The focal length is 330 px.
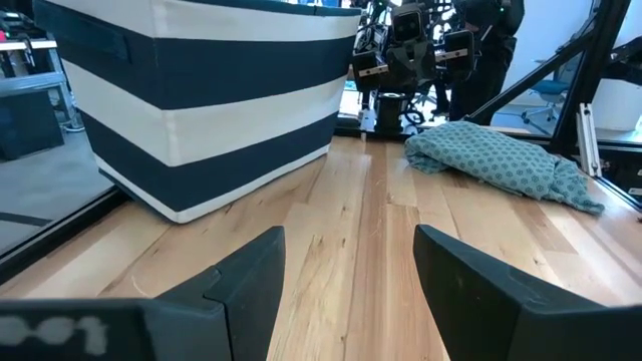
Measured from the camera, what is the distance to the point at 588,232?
42.2cm

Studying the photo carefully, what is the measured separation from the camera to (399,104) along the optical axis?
706mm

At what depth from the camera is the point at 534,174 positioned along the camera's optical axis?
0.492 m

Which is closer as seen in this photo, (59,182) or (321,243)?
(321,243)

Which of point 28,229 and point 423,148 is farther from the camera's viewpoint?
point 28,229

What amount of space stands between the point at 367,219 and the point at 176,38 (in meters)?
0.298

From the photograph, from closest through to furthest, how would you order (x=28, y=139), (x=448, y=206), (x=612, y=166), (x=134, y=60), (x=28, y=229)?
(x=134, y=60) < (x=448, y=206) < (x=612, y=166) < (x=28, y=229) < (x=28, y=139)

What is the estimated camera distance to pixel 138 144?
0.381m

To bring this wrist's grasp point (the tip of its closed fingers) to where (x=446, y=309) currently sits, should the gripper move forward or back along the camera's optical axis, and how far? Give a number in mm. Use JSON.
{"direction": "back", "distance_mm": 25}

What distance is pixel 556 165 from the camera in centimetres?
54.0

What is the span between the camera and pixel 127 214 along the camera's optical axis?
424 millimetres

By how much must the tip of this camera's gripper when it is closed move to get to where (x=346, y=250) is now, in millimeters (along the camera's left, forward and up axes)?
(-17, 265, -57)

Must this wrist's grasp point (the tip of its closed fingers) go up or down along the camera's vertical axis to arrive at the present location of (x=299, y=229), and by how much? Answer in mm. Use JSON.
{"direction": "down", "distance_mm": 38}

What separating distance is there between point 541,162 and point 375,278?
0.373m

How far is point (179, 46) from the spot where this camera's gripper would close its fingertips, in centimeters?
27.2

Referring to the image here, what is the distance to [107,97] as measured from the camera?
381 millimetres

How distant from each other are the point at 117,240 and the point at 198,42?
244 mm

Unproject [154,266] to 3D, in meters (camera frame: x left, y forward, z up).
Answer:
(0.177, 0.338, -0.086)

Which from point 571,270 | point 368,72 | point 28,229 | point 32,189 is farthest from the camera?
point 32,189

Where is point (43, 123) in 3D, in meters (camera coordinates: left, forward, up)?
(2.559, 2.936, 0.550)

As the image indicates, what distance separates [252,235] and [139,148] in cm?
16.8

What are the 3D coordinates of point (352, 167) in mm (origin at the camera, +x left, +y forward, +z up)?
(-52, 584, 29)

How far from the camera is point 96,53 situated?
1.151 ft

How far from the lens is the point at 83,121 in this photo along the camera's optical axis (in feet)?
1.513

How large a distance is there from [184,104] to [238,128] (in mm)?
81

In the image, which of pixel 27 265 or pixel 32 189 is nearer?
pixel 27 265

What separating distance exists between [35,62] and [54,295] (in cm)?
423.4
